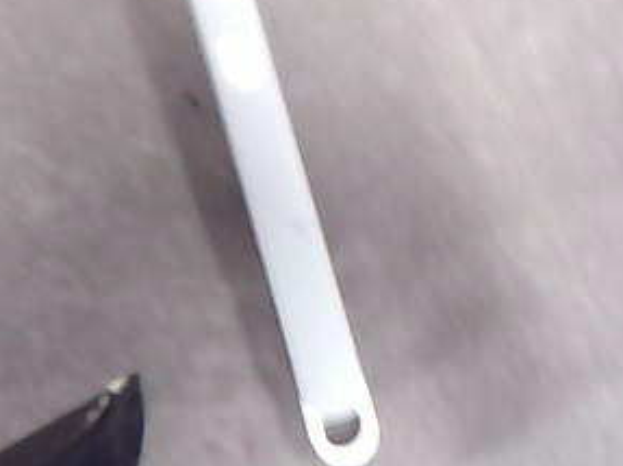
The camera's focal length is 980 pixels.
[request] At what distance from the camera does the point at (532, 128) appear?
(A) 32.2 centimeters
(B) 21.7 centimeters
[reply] (A)
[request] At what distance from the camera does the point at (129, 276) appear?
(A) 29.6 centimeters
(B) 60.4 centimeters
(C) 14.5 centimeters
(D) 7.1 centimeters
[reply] (A)
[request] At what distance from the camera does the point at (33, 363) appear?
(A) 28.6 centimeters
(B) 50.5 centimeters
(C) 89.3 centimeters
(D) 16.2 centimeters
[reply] (A)
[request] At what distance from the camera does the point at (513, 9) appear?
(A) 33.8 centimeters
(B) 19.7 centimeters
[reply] (A)
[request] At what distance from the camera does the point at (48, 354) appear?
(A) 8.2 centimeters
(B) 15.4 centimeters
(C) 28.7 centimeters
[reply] (C)
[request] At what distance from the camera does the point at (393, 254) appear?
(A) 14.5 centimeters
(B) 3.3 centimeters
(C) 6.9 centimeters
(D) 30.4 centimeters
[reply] (D)
